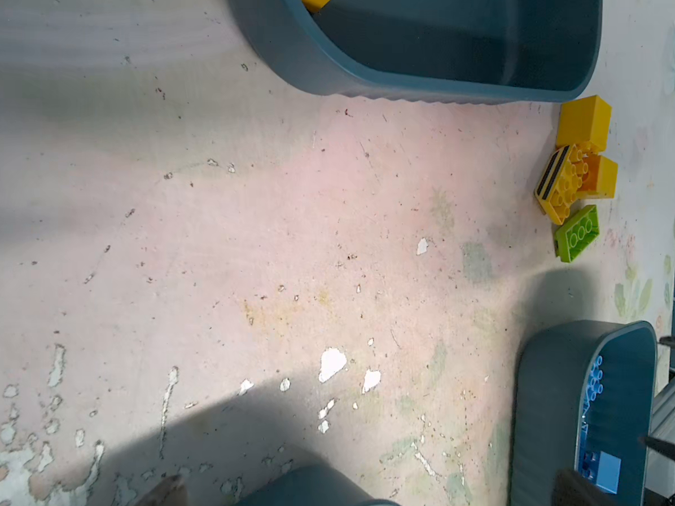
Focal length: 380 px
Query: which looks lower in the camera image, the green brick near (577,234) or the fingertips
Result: the fingertips
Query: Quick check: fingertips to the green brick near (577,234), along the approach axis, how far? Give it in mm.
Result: 292 millimeters
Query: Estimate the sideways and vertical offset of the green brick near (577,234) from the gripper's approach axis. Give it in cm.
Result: right by 21.3 centimeters, down by 5.8 centimeters
